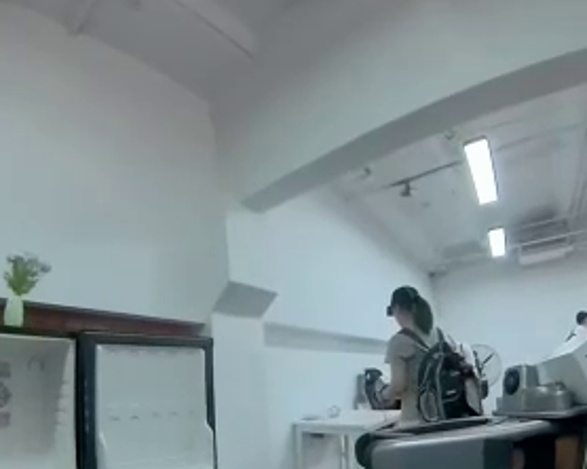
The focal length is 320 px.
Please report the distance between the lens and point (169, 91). 210.8 centimeters.
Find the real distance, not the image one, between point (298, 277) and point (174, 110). 153.2 centimeters.
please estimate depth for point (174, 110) 207.8 centimeters.
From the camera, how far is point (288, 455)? 193.9 centimeters.
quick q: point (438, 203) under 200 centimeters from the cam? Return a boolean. False
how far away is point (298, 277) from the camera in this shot 257.2 centimeters.
